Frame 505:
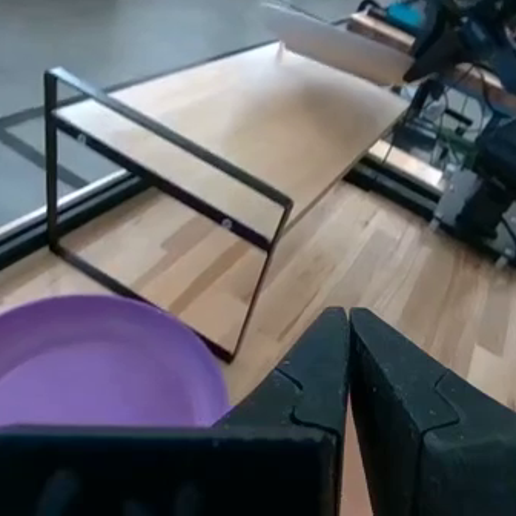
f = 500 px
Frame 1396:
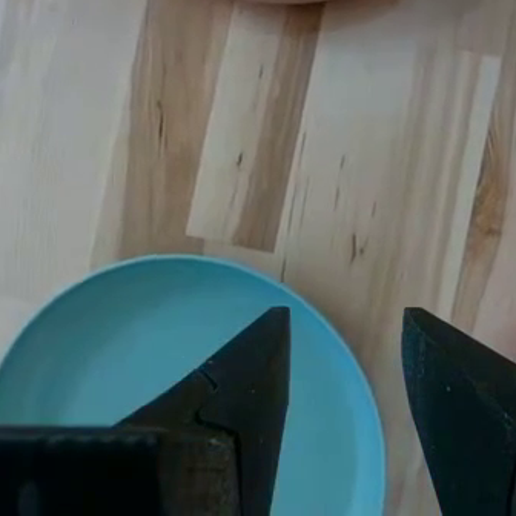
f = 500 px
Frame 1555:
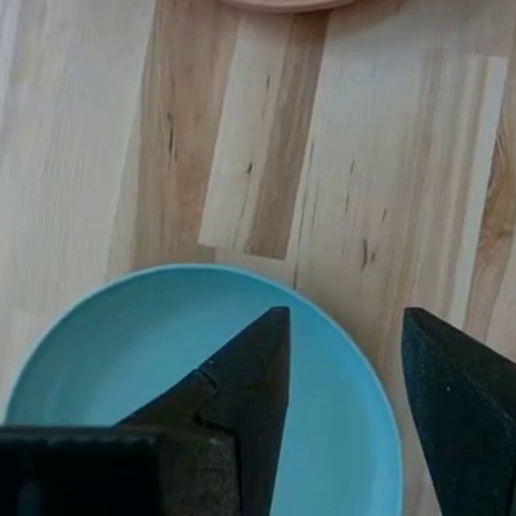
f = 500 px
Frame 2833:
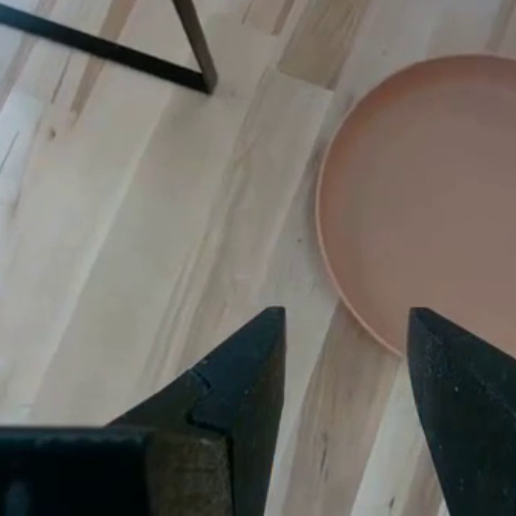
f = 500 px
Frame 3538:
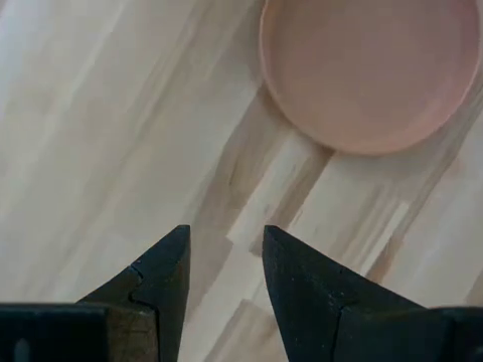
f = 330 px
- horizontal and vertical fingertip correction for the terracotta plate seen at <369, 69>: 6 inches to the right, 2 inches up
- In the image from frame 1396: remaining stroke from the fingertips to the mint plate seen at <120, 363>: 4 inches
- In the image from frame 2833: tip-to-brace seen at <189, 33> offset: 3 inches to the left, 3 inches up, 6 inches forward
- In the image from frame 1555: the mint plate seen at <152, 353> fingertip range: 6 inches
